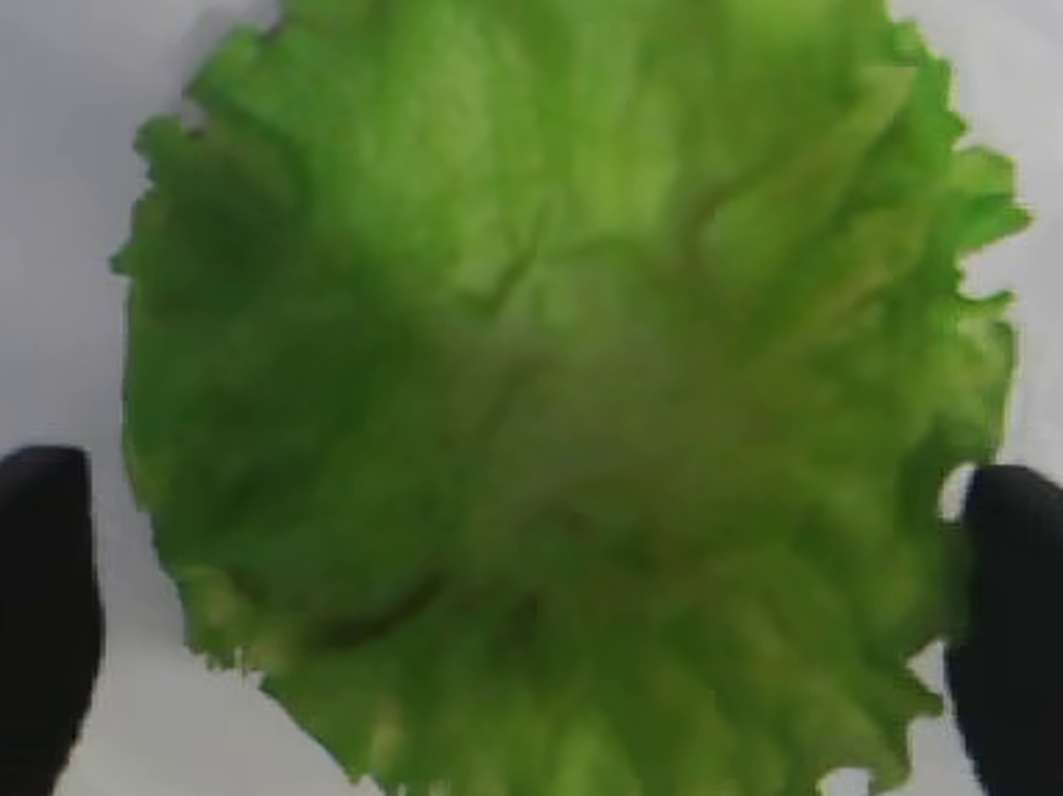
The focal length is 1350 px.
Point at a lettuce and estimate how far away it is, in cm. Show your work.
Pixel: (566, 365)
Endpoints: (119, 265), (1001, 425)
Span in pixels = √((1001 - 119)² + (425 - 265)²) = 896 px
True span ≈ 11.1 cm
Distance from the camera = focal length × true span / span in pixels = 1350 × 11.1 / 896 = 16.7 cm
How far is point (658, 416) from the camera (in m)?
0.158
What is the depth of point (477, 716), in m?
0.163
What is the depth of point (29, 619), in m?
0.106
